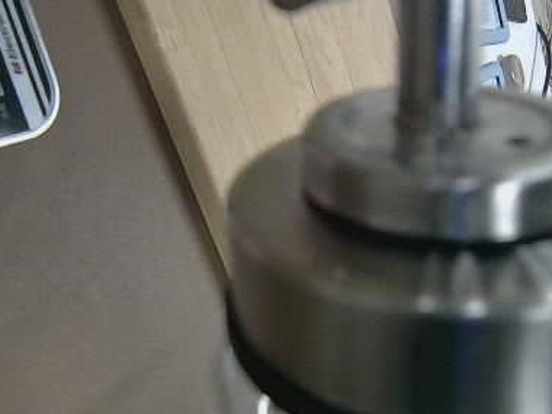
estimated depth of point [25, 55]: 27 cm.
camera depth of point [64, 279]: 30 cm.
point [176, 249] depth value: 34 cm.
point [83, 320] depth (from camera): 30 cm.
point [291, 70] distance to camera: 40 cm.
